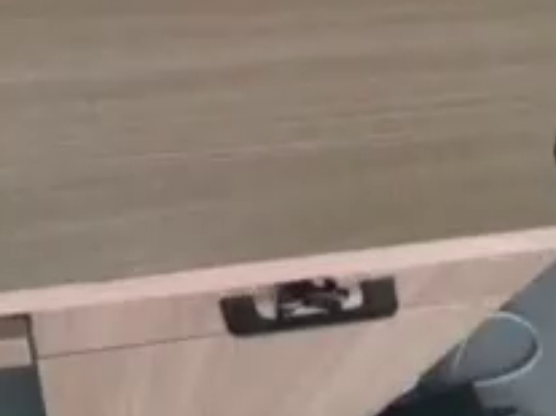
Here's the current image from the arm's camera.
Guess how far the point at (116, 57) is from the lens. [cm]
48.8 centimetres.
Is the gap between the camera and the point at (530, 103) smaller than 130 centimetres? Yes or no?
Yes.
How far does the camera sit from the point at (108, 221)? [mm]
442 millimetres.
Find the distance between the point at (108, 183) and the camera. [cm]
45.1 centimetres.
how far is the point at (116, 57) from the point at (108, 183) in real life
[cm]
8.2 centimetres.
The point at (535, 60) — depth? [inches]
21.4 inches.
